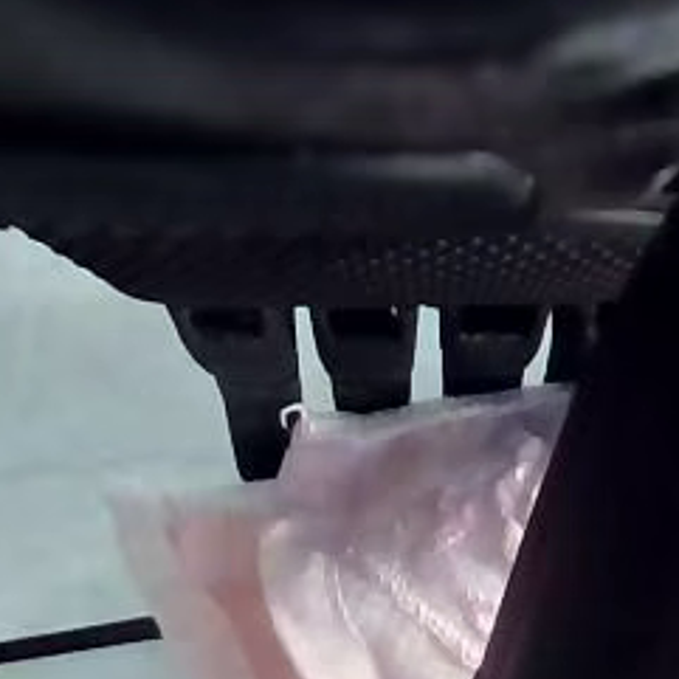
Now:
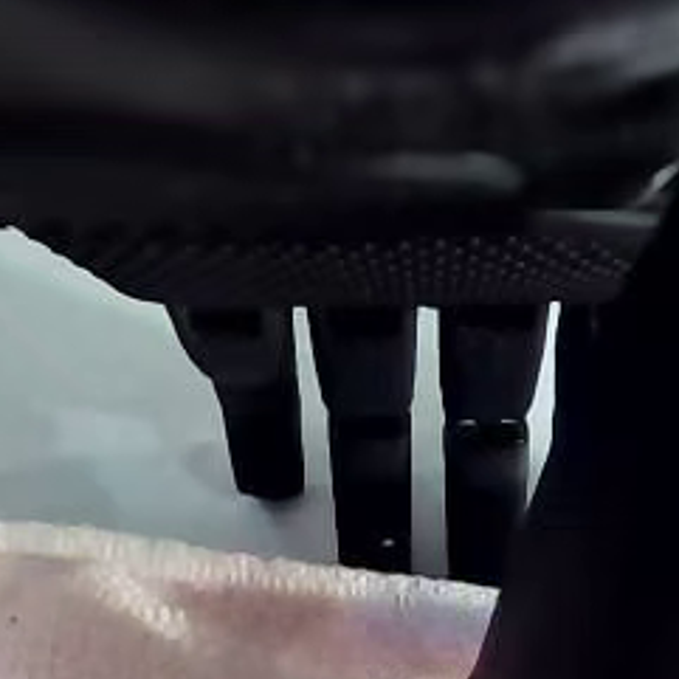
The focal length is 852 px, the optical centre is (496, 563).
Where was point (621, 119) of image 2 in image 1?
on the gripper
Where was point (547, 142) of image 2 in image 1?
on the gripper
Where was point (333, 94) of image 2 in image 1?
on the gripper
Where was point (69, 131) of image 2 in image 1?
on the gripper
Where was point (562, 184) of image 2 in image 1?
on the gripper
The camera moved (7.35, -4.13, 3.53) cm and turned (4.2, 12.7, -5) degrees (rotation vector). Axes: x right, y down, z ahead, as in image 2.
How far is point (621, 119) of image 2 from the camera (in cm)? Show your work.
In image 1: it moves with the camera, so can't triangulate
Depth: about 4.8 cm
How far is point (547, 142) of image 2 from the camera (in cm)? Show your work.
In image 1: it moves with the camera, so can't triangulate
Depth: about 4.8 cm
